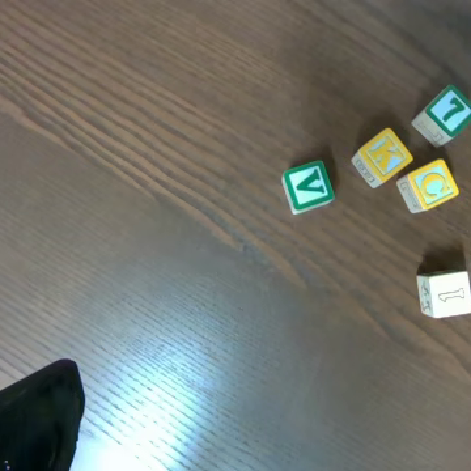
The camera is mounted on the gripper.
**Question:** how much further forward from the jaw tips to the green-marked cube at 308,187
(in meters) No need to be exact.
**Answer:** 0.22 meters in the pointing direction.

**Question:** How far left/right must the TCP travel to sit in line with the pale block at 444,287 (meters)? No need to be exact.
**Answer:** Best guess: 0.12 meters right.

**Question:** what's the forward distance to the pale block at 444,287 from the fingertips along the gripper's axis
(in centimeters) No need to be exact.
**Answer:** 19 centimeters more.

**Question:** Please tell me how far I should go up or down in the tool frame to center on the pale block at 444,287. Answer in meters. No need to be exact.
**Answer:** You'd move 0.10 meters down.

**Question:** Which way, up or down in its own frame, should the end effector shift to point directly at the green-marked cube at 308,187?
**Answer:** Shift down.

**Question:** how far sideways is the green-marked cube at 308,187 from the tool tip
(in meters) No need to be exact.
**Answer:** About 0.02 meters right, I think.

